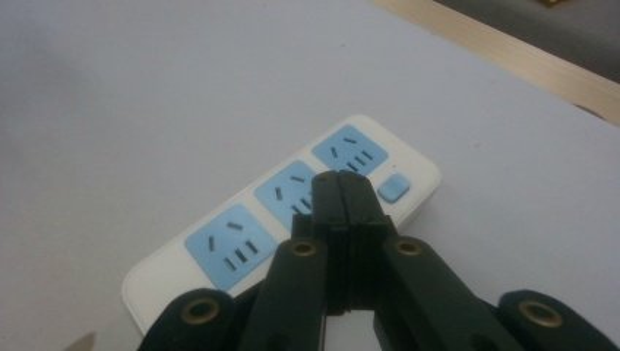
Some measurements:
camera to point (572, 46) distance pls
152.0 centimetres

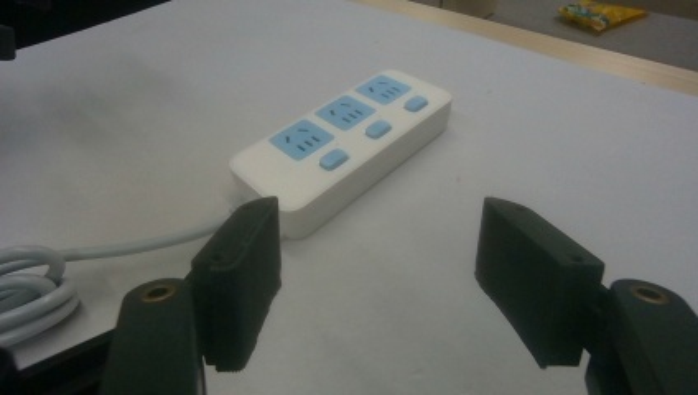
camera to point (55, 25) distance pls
50.6 centimetres

